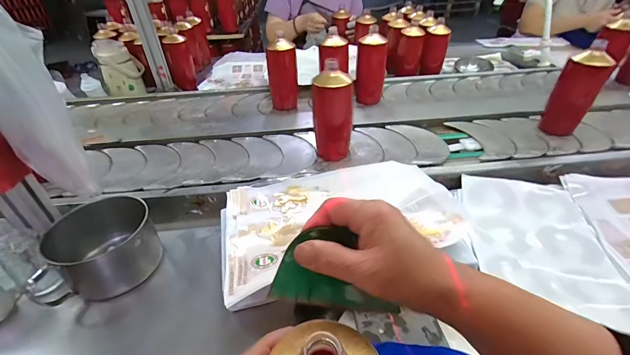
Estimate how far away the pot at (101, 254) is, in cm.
48.4
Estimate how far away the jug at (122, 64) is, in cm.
101.8
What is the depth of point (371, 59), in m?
0.86
